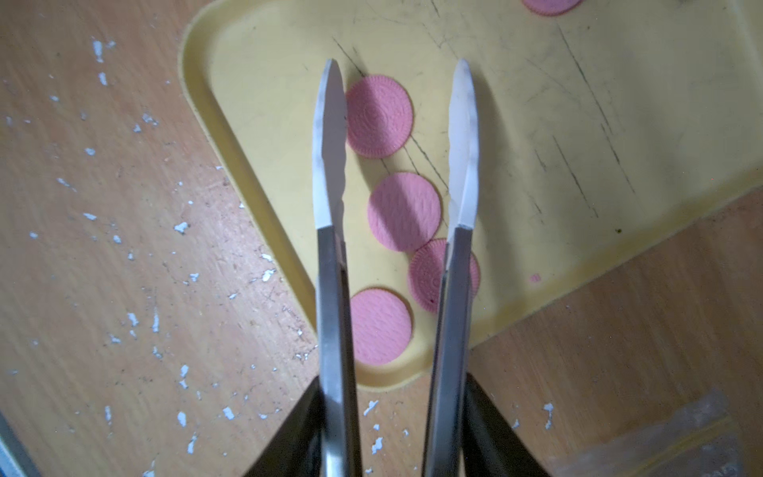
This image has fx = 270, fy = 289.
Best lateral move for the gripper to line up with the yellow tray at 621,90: right.
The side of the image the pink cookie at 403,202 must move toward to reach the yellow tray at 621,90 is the right.
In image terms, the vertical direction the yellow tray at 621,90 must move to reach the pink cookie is down.
